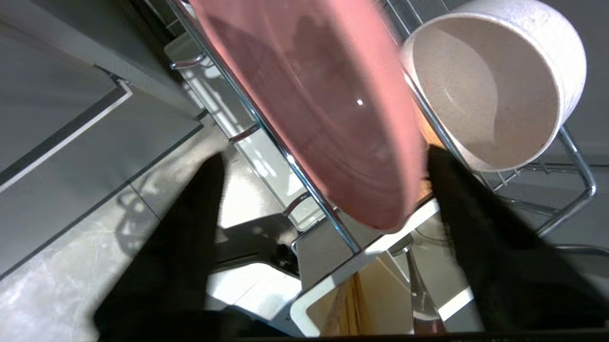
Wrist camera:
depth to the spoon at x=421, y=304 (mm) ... 209
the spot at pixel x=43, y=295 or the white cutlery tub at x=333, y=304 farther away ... spot at pixel x=43, y=295
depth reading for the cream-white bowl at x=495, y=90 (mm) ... 205
